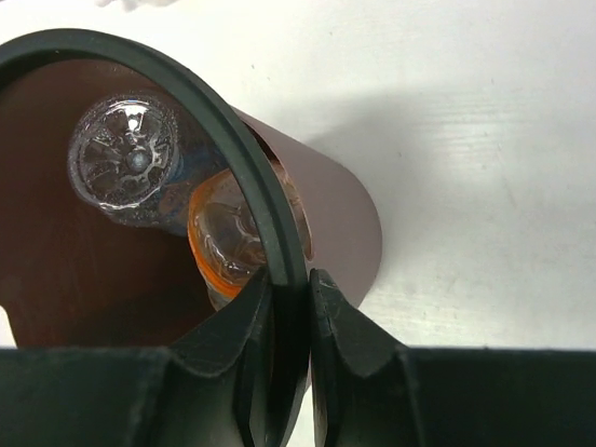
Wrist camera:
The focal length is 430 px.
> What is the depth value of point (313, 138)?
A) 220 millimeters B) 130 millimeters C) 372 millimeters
C) 372 millimeters
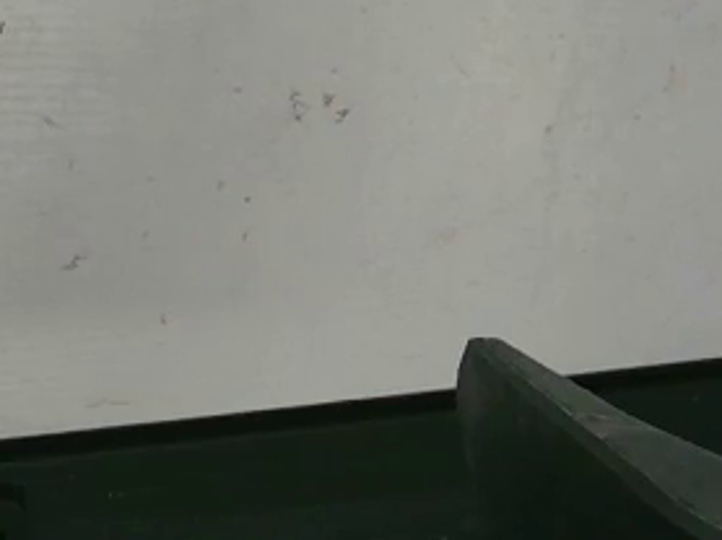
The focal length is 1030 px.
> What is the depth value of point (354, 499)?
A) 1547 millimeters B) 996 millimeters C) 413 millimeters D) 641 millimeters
C) 413 millimeters
